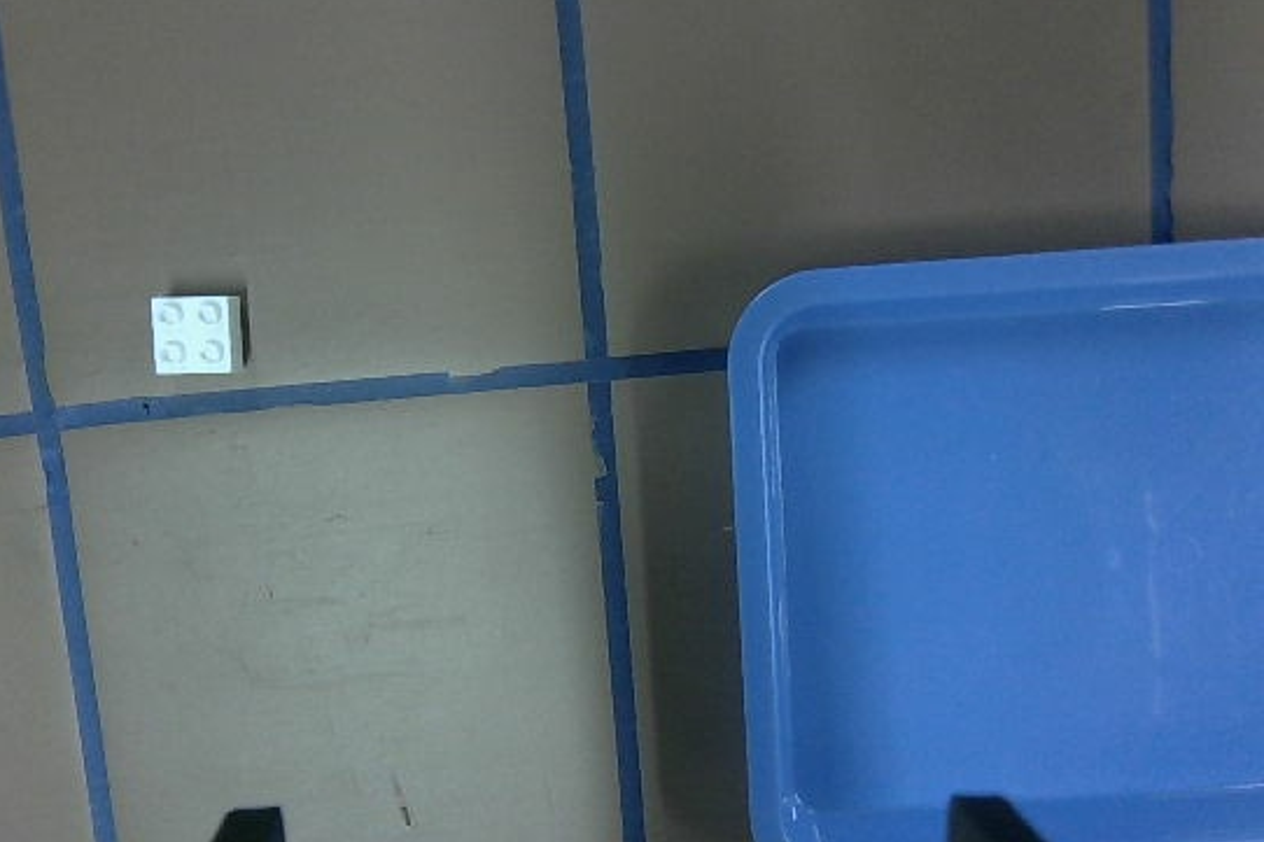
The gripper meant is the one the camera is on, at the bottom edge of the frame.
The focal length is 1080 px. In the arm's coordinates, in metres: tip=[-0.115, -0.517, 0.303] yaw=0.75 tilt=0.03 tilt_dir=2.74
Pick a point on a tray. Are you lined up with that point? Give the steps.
Tray: at (1001, 455)
Where the gripper would land: (566, 505)
Offset right in the image ≈ 0.186 m
Offset up in the image ≈ 0.018 m
Image right, in the arm's axes = (cos(yaw), sin(yaw)) = (cos(0.75), sin(0.75)) = (0.732, 0.682)
Image up, in the arm's axes = (-sin(yaw), cos(yaw)) = (-0.682, 0.732)
Move = offset right × image right + offset up × image up = 0.186 × (0.732, 0.682) + 0.018 × (-0.682, 0.732) = (0.124, 0.140) m
Target = tip + move = (-0.115, -0.517) + (0.124, 0.140) = (0.009, -0.377) m
Distance to move = √(0.124² + 0.140²) = 0.187 m
Lined up (within 0.02 m)? 0.187 ≥ 0.02, so no
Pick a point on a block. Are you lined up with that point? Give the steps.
Block: at (199, 330)
Where the gripper would land: (566, 505)
Offset right in the image ≈ -0.151 m
Offset up in the image ≈ 0.080 m
Image right, in the arm's axes = (cos(yaw), sin(yaw)) = (cos(0.75), sin(0.75)) = (0.732, 0.682)
Image up, in the arm's axes = (-sin(yaw), cos(yaw)) = (-0.682, 0.732)
Move = offset right × image right + offset up × image up = -0.151 × (0.732, 0.682) + 0.080 × (-0.682, 0.732) = (-0.165, -0.044) m
Target = tip + move = (-0.115, -0.517) + (-0.165, -0.044) = (-0.280, -0.561) m
Distance to move = √((-0.165)² + (-0.044)²) = 0.171 m
Lined up (within 0.02 m)? 0.171 ≥ 0.02, so no
